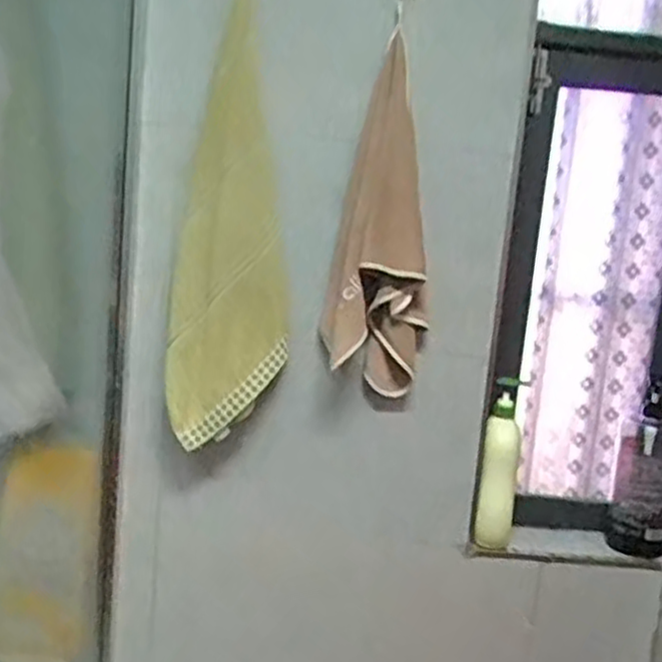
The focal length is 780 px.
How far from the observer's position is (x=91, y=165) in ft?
3.52

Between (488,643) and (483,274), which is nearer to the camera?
(483,274)

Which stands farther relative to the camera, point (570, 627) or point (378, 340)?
point (570, 627)

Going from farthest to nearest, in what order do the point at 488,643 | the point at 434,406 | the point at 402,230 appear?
1. the point at 488,643
2. the point at 434,406
3. the point at 402,230

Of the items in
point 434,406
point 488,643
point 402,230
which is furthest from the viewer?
point 488,643

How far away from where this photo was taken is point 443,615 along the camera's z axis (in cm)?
130.8

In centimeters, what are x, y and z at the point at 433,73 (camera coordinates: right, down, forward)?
(14.5, -36.4, 109.9)

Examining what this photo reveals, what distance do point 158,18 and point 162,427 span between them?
58.2 centimetres

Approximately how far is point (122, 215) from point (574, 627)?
96.2cm

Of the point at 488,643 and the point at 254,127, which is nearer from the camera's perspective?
the point at 254,127

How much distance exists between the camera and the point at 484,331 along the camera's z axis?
115.3cm

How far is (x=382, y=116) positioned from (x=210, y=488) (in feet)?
2.04

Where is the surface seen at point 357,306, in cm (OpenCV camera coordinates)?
(3.6, -3.3, 107.9)

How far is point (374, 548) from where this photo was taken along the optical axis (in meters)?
1.27

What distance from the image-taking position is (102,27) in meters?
1.05

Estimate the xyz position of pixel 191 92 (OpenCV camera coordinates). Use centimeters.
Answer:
(-18.9, -32.4, 106.1)

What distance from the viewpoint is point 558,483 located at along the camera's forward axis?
1.29m

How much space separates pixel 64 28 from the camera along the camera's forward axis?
1046mm

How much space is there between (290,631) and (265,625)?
4.5cm

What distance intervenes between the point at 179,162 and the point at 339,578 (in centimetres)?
71.7

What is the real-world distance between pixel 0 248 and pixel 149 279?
0.653 feet

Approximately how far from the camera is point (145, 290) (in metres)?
1.12

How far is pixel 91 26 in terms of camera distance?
3.454 feet
